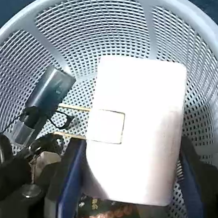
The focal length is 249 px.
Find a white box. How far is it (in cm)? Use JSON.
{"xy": [136, 131], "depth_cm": 10.4}
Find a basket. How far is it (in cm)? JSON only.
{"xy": [208, 23], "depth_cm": 14.7}
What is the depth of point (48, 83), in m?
0.241
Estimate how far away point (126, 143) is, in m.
0.104
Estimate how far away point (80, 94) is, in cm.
24.9
